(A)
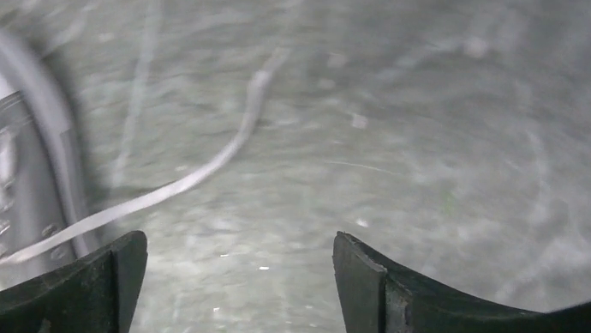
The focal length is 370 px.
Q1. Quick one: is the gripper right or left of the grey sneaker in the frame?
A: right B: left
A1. A: right

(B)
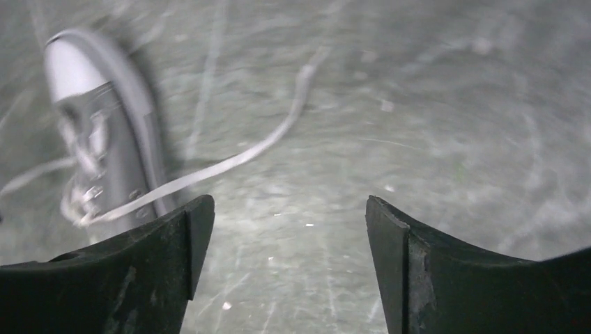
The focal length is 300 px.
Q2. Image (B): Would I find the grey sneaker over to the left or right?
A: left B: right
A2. A: left

